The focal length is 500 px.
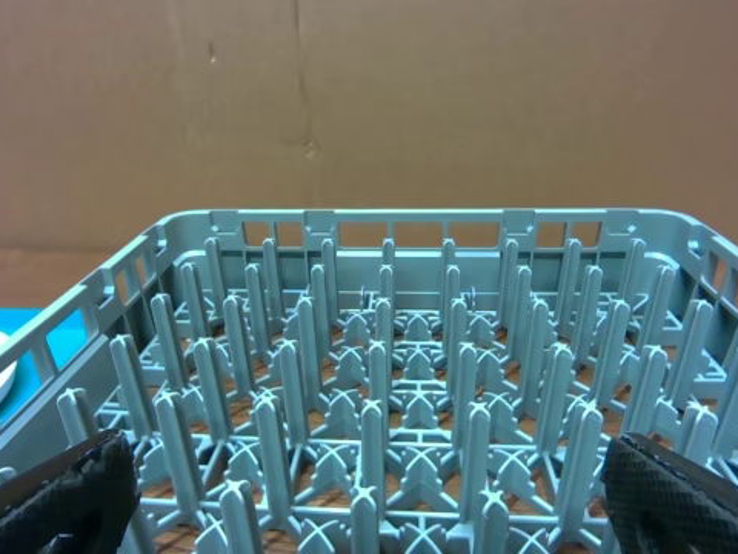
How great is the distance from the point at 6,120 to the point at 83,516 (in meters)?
0.719

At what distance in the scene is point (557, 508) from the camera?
26.1 centimetres

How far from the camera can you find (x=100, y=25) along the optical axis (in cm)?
56.0

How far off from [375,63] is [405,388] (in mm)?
356

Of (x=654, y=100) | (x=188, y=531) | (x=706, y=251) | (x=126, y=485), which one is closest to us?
(x=126, y=485)

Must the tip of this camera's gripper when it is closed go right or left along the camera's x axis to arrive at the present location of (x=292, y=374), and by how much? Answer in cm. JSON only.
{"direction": "left", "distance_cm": 4.8}

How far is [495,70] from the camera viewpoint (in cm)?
53.4

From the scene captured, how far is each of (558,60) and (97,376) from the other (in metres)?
0.524

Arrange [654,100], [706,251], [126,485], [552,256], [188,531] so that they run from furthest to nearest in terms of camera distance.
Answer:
[654,100], [552,256], [706,251], [188,531], [126,485]

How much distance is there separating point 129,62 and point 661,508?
2.156 ft

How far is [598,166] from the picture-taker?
0.564 metres

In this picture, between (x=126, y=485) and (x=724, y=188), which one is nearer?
(x=126, y=485)

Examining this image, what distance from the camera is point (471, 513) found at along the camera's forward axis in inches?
10.32

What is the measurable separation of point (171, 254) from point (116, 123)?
0.801ft

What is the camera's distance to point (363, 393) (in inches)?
15.65

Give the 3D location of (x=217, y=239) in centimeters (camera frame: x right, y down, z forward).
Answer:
(-15.2, -3.8, 49.9)

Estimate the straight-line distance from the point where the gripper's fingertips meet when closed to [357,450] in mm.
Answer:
242

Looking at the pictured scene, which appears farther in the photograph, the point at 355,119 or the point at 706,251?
the point at 355,119

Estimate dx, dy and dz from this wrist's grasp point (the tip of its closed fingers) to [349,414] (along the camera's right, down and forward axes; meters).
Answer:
(-0.013, 0.060, 0.248)

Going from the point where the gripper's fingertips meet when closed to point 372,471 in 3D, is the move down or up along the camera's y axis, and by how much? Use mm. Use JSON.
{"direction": "down", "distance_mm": 70}

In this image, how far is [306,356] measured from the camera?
37.1 cm

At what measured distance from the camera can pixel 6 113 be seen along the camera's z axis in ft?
2.025

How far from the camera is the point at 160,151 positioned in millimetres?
615

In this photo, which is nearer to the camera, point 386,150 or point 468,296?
point 468,296

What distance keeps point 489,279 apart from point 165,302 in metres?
0.291

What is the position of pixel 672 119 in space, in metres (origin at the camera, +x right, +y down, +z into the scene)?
(0.329, -0.171, 0.535)

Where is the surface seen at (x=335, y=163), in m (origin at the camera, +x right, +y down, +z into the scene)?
(-0.039, -0.135, 0.597)
